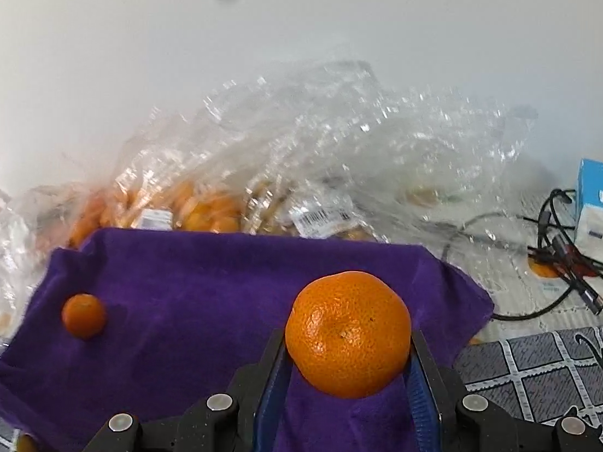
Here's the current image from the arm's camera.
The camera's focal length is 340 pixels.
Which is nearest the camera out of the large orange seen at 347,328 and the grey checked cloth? large orange
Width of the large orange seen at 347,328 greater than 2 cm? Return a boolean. true
